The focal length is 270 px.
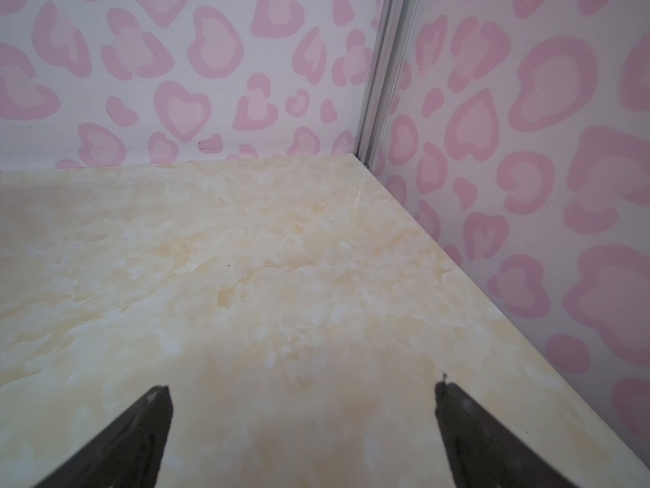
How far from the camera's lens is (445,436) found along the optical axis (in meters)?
0.092

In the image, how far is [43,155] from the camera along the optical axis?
0.333m

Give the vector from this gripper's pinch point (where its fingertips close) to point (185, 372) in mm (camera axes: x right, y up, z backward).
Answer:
(-87, -31, -84)

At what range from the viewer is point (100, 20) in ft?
0.940

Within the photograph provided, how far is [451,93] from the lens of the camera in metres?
0.357

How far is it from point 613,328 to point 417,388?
0.605ft

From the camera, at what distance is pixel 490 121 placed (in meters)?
0.317

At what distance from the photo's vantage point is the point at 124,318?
197 mm

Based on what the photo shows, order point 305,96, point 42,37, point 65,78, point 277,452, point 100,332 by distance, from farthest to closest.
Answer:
point 305,96, point 65,78, point 42,37, point 100,332, point 277,452

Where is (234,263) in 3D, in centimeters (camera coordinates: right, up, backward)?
(-8.9, -1.8, -25.6)

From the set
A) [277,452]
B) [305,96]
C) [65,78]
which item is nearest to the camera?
[277,452]

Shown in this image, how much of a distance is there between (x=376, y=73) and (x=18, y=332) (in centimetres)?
49.1

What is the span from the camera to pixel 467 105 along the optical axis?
0.339m

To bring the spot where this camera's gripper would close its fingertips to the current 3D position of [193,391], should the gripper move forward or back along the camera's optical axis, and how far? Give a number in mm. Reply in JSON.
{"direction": "forward", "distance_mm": 78}

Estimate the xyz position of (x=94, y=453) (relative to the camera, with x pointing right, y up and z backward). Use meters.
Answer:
(-0.055, -0.047, -0.060)

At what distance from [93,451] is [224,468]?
111 millimetres

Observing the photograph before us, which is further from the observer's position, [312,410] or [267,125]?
[267,125]

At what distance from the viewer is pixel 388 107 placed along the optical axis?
17.97 inches

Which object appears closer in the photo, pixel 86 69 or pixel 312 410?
pixel 312 410

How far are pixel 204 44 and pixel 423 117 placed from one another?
1.012ft

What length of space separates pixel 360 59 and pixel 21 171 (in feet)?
1.578

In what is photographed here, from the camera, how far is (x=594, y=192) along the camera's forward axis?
24.9 cm

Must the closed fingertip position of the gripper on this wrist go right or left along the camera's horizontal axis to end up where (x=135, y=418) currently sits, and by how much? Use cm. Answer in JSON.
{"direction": "left", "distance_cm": 4.4}

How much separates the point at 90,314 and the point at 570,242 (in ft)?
1.354

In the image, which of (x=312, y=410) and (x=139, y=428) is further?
(x=312, y=410)

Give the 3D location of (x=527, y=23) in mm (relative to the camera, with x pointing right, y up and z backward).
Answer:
(189, 194, -275)

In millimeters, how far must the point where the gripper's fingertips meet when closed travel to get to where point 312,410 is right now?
97
